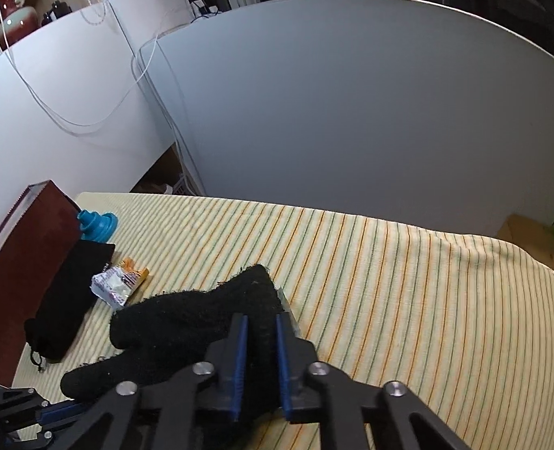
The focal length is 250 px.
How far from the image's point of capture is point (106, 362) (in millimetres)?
125

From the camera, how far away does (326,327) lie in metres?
0.15

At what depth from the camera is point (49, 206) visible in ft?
0.75

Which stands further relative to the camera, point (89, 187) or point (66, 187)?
point (89, 187)

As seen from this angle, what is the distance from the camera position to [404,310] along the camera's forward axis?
143 millimetres

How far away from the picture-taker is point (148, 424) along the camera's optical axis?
46 mm

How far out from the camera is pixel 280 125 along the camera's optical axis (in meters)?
0.54

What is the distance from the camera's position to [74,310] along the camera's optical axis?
183mm

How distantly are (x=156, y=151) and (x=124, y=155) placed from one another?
0.349 ft

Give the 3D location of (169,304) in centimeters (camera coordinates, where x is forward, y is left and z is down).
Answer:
(12.9, 6.2, 4.5)

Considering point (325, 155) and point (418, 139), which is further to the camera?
point (325, 155)

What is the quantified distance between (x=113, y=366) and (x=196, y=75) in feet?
1.93

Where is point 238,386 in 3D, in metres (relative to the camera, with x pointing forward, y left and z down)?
(0.063, 0.011, 0.048)

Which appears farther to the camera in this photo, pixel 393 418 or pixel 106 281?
pixel 106 281

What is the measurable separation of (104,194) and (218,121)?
34.8cm

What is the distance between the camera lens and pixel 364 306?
151mm

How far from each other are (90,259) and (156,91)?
52.7cm

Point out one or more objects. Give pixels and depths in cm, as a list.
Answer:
- grey partition (341, 115): 47.2 cm
